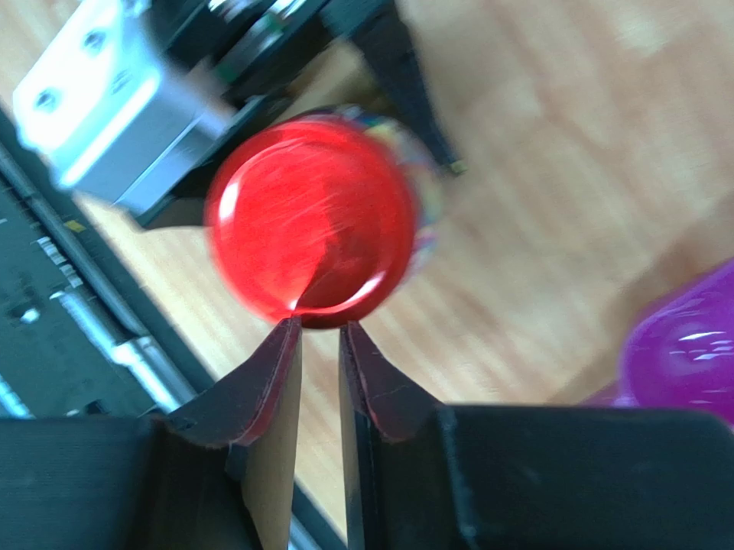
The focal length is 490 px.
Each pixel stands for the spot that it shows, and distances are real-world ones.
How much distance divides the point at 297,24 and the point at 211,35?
0.05 m

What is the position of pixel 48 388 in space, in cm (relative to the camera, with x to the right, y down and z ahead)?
(-23.5, 8.4, 34.0)

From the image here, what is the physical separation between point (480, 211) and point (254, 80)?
141 millimetres

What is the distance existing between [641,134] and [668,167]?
0.02 meters

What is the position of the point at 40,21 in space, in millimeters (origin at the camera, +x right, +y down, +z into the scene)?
(-193, -150, 271)

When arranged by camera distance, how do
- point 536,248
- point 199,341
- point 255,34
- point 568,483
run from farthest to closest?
point 199,341 > point 536,248 > point 255,34 > point 568,483

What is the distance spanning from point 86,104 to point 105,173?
0.052ft

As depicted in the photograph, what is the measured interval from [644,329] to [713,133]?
0.09 metres

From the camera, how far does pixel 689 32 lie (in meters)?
0.23

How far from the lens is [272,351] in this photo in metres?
0.11

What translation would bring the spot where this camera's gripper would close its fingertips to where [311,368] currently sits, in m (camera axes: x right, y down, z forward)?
(-0.019, 0.041, 0.155)

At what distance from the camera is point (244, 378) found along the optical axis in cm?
9.6

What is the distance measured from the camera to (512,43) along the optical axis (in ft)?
0.78

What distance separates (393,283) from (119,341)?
0.848ft

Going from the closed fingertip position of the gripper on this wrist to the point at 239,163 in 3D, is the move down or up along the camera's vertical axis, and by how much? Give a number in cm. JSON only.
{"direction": "up", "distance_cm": 4.9}

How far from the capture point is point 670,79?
0.23m

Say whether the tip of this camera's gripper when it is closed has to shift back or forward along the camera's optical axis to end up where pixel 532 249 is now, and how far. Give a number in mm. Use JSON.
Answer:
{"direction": "forward", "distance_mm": 113}

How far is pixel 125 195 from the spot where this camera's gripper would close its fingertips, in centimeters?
6.6

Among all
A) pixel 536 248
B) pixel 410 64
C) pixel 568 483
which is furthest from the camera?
pixel 536 248

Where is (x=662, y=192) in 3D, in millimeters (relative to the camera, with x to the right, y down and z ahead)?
(138, -39, 245)

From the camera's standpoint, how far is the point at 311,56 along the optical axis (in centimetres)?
18.3

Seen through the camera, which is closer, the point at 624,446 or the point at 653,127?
the point at 624,446

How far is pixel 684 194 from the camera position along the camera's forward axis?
24.3cm

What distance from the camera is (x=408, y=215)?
0.443 feet

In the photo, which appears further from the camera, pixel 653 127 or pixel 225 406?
pixel 653 127

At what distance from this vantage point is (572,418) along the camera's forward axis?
0.04 metres

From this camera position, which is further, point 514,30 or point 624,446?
point 514,30
